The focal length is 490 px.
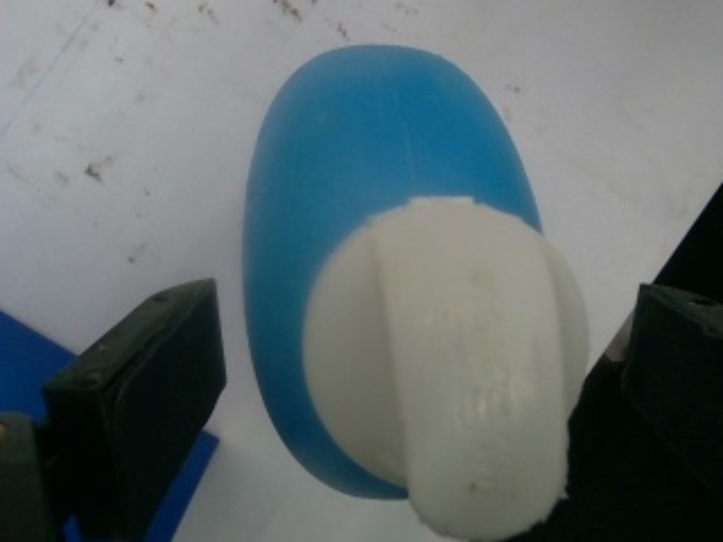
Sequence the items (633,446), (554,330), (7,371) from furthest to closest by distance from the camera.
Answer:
(633,446) → (7,371) → (554,330)

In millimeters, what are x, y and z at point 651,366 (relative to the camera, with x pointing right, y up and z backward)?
(53, -18, -88)

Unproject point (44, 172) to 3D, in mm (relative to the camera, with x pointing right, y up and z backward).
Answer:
(-143, 44, -224)

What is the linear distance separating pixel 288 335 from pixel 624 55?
0.259 m

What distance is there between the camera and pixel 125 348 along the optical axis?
0.072 meters

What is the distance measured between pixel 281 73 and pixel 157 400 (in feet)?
0.633

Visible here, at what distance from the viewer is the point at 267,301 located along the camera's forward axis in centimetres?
7.3

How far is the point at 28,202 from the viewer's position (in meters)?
0.224

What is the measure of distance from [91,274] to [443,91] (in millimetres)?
207

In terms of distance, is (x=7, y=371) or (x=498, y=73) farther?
(x=498, y=73)

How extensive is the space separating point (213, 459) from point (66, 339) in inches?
3.52

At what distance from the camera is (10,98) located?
8.67 inches

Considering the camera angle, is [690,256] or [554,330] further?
[690,256]

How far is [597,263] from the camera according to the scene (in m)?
0.255

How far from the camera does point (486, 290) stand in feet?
0.152

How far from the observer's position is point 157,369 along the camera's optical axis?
0.242 feet

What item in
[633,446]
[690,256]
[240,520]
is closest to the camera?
[240,520]

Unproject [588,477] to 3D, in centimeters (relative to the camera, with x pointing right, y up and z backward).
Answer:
(16.3, -14.8, -34.5)

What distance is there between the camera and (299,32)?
0.755ft

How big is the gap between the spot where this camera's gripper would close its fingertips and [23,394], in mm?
156

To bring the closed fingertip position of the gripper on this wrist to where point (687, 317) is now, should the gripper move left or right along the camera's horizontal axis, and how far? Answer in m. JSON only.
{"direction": "right", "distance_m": 0.041}

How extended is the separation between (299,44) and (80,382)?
207 mm

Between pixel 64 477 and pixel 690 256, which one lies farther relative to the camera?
pixel 690 256

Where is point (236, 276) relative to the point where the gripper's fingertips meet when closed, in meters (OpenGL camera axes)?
(-0.072, 0.005, -0.123)

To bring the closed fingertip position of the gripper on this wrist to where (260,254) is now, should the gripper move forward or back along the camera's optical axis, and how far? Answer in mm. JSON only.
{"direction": "back", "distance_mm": 38}

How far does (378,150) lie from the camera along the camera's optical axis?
0.228 ft

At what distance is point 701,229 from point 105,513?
425 mm
